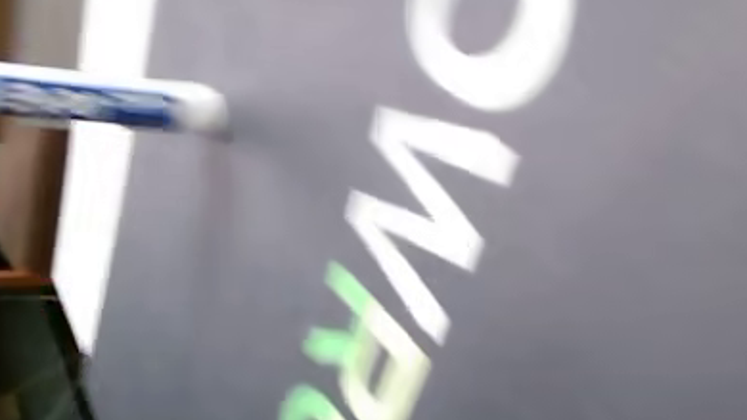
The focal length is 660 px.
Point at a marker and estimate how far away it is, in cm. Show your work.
Position in the image: (27, 91)
Edge pixels: (22, 118), (28, 65)
Size in the image = sqrt((28 - 22)**2 + (118 - 65)**2) = 53 px
Actual size ~ 1.7 cm
Distance from the camera = focal length * actual size / size in the image = 660 * 1.7 / 53 = 21.2 cm
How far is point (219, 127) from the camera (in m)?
0.247
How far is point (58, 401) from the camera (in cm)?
219.4
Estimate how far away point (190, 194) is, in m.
0.267
